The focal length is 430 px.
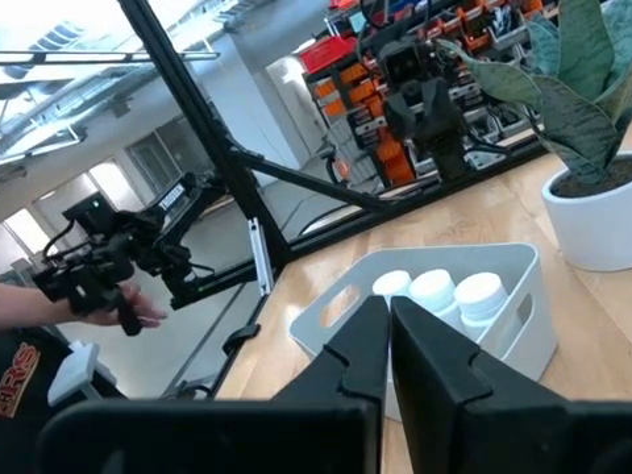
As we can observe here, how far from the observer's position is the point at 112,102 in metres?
4.879

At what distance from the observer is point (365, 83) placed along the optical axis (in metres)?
3.267

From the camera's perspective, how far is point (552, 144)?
36.5 cm

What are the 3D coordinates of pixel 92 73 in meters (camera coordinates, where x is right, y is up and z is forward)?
(-2.446, 1.804, 4.791)

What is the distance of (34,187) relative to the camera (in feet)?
16.101

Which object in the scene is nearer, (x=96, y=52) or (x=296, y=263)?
(x=296, y=263)

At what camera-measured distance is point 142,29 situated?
75.5 centimetres

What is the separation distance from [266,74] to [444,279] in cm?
512.8

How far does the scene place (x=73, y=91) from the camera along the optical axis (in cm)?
483.9

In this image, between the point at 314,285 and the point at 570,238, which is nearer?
the point at 570,238

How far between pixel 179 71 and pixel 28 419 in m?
1.049

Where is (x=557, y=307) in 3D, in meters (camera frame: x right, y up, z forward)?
(0.212, -0.062, 0.356)

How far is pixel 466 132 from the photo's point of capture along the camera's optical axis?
27.94 inches

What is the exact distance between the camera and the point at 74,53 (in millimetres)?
4302

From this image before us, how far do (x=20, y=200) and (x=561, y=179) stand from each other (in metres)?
5.686

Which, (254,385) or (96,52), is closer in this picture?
(254,385)

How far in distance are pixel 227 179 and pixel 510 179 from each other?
511 mm
